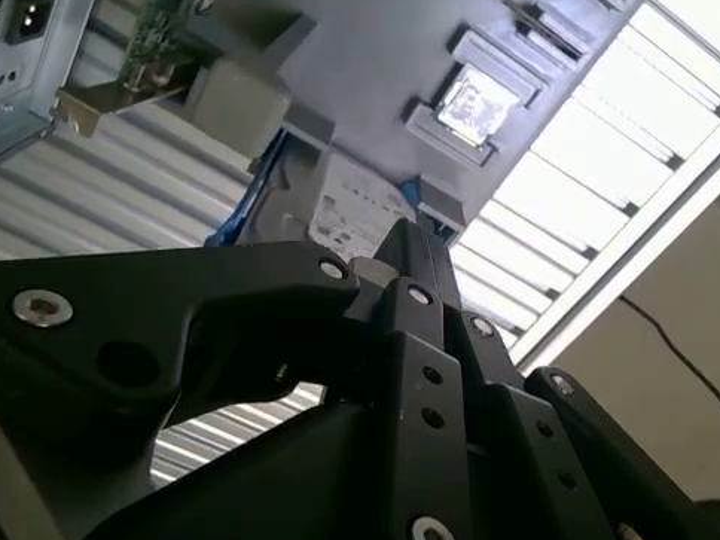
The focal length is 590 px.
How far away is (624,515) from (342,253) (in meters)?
0.19

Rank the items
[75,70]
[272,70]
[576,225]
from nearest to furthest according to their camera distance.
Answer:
[272,70] → [75,70] → [576,225]

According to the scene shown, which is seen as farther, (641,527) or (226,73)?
(226,73)

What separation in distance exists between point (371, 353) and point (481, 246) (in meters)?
0.31

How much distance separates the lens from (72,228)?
0.41m

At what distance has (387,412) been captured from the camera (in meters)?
0.08

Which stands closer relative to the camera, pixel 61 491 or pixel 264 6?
pixel 61 491

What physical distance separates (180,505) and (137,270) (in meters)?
0.04

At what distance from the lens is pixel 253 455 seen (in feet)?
0.24

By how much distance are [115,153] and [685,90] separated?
35.1cm

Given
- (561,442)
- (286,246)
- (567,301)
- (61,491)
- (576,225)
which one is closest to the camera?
(61,491)

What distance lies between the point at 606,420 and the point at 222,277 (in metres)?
0.07

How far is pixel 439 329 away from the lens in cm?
11.0

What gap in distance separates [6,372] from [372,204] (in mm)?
265

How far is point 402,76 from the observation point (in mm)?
334

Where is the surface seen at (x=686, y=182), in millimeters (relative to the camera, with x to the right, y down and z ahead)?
(210, -57, 365)

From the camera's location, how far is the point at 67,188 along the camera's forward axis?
394 mm

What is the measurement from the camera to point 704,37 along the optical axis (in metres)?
0.32

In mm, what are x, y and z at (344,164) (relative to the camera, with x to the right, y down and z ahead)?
(-9, -61, 342)

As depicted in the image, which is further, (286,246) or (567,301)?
(567,301)

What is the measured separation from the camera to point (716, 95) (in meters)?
0.34

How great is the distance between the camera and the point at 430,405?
0.08 metres

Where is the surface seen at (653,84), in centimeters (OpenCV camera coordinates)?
(17.3, -10.9, 33.4)
